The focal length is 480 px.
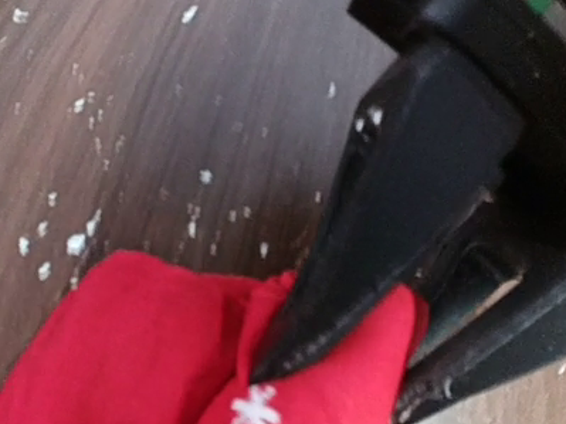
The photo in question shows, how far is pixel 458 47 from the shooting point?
0.066 m

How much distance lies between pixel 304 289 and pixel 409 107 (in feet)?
0.126

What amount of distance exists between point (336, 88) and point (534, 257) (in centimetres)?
11.1

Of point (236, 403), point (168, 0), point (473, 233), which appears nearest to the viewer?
point (236, 403)

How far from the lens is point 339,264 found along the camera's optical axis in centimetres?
8.1

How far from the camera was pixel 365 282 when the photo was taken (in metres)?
0.082

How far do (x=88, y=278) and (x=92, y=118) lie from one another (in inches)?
2.34

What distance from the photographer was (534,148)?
7.5 cm

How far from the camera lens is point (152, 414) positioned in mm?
95

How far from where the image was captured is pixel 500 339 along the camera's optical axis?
0.080 metres

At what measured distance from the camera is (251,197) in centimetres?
14.7

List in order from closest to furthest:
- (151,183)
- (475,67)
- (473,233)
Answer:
(475,67)
(473,233)
(151,183)

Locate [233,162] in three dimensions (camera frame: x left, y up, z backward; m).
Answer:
(0.016, 0.016, -0.151)

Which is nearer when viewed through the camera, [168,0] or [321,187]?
[321,187]

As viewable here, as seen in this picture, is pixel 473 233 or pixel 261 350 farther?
pixel 473 233

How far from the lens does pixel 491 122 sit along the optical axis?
0.067 m

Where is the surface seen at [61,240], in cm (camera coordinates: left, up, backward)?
(6.2, -0.8, -12.4)

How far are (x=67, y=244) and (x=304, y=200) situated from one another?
7.3 cm

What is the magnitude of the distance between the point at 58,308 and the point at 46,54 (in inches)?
3.74

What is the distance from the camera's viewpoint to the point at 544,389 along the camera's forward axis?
5.62 inches

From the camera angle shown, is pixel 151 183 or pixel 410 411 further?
pixel 151 183

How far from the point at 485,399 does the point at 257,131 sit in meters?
0.116

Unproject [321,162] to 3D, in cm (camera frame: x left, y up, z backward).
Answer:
(-1.3, 1.7, -16.0)
